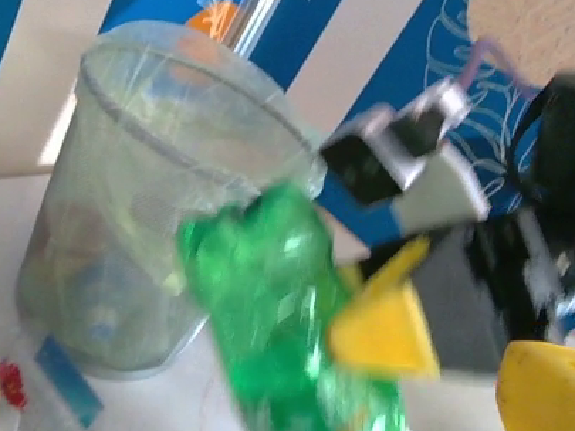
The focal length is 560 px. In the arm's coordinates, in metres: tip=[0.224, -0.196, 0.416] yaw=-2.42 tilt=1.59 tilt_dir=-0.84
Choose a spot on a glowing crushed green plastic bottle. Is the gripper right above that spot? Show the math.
Glowing crushed green plastic bottle: pixel (327, 424)
Going straight down, the gripper lands: below the image
Gap right in the image ≈ 0.074 m
Gap up in the image ≈ 0.075 m
Image right, in the arm's axes = (cos(yaw), sin(yaw)) = (cos(-2.42), sin(-2.42)) = (-0.751, -0.661)
Image up, in the arm's axes = (-sin(yaw), cos(yaw)) = (0.661, -0.751)
Move = gap right × image right + gap up × image up = 0.074 × (-0.751, -0.661) + 0.075 × (0.661, -0.751) = (-0.006, -0.105) m
Target = tip + move = (0.224, -0.196) + (-0.006, -0.105) = (0.218, -0.301) m
Distance to move = √((-0.006)² + (-0.105)²) = 0.105 m
Lined up (within 0.02 m)? 0.105 ≥ 0.02, so no
